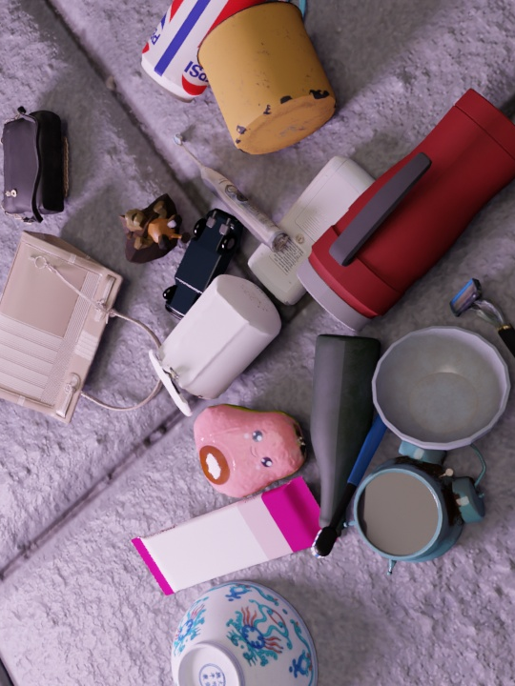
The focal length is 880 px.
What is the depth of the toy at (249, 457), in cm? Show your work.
Endpoints: (195, 449), (306, 449)
Physical span ≈ 10.1 cm
Span in the image = 306 − 195 = 111 px
Distance = focal length × physical span / span in the image = 880 × 10.1 / 111 = 80.1 cm
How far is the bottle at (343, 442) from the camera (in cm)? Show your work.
Endpoints: (340, 335), (328, 526)
Physical span ≈ 16.5 cm
Span in the image = √((340 − 328)² + (526 − 335)²) = 191 px
Distance = focal length × physical span / span in the image = 880 × 16.5 / 191 = 76.0 cm
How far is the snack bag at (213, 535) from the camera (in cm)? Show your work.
Endpoints: (149, 570), (319, 506)
Physical span ≈ 16.9 cm
Span in the image = √((319 − 149)² + (570 − 506)²) = 182 px
Distance = focal length × physical span / span in the image = 880 × 16.9 / 182 = 81.7 cm
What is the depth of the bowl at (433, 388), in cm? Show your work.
Endpoints: (371, 388), (510, 388)
Physical span ≈ 11.3 cm
Span in the image = 510 − 371 = 139 px
Distance = focal length × physical span / span in the image = 880 × 11.3 / 139 = 71.5 cm
